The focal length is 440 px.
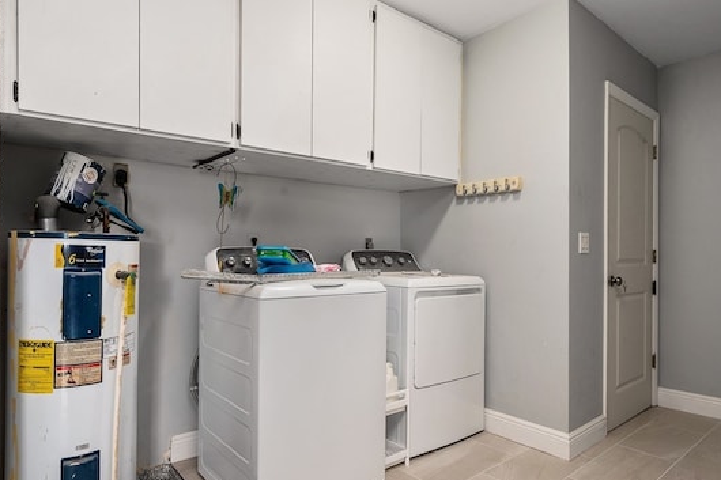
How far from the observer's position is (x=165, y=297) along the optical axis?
2.25 m

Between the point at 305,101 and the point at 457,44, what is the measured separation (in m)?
1.33

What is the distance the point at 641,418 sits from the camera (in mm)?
2939

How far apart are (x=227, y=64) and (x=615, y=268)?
255 centimetres

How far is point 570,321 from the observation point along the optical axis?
2356 mm

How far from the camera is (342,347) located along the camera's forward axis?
186 cm

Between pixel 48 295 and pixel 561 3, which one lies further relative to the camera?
pixel 561 3

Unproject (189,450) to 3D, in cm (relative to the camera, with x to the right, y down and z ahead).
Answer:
(-90, 111, 227)

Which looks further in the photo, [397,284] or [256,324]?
[397,284]

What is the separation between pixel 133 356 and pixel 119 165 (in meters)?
0.96

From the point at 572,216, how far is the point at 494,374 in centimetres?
106

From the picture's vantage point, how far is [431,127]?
2.75 meters

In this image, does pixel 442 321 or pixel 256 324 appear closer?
pixel 256 324

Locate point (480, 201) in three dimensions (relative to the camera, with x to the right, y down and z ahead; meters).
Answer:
(0.77, -0.24, 2.81)

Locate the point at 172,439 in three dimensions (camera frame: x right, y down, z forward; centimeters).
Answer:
(-97, 103, 223)

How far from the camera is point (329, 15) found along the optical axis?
2271 millimetres

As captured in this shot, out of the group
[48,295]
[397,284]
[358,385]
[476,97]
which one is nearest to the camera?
[48,295]

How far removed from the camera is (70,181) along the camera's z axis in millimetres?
1790

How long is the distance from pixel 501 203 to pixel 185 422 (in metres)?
2.18

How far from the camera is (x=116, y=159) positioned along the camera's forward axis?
2.15 metres

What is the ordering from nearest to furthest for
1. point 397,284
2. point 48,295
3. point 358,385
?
point 48,295 → point 358,385 → point 397,284

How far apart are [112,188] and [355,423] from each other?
5.25 ft

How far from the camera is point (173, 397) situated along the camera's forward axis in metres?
2.25
